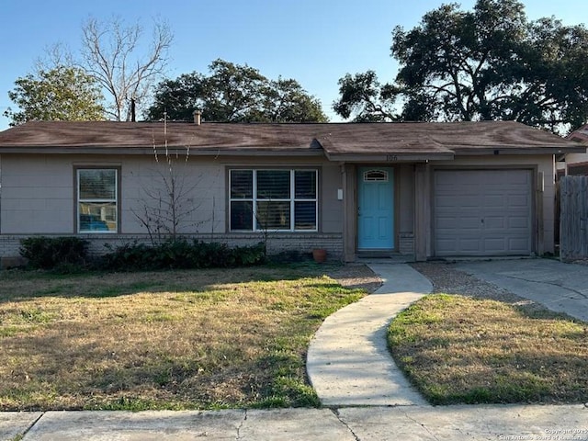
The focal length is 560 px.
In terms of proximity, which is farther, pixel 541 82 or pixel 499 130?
pixel 541 82

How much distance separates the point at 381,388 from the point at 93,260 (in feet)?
33.5

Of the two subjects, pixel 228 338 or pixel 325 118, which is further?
pixel 325 118

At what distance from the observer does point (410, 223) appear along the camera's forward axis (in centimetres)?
1421

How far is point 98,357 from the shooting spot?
580cm

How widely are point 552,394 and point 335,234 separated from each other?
952 cm

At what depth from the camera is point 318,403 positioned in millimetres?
4605

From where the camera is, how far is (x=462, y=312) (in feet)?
25.4

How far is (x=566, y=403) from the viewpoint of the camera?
455 cm

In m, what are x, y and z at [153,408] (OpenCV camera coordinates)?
(-1.14, 1.53, 4.54)

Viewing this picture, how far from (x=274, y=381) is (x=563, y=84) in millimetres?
31294

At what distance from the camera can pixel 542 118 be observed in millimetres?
32406

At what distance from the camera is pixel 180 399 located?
4.78 meters

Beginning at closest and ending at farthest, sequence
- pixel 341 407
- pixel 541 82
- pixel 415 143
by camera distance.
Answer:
pixel 341 407 → pixel 415 143 → pixel 541 82

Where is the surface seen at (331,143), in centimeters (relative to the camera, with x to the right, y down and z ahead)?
(92, -190, 1376)

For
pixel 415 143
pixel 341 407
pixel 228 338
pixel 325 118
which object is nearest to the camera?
pixel 341 407

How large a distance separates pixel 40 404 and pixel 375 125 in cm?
1387

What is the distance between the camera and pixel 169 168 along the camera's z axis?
13.9 metres

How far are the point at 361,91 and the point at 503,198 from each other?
22.8m

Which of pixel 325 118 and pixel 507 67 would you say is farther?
pixel 325 118

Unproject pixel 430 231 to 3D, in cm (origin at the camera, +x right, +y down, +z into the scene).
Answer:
(341, 26, 1392)

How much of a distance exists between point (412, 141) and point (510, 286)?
5.06 m

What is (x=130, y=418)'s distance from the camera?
434 centimetres
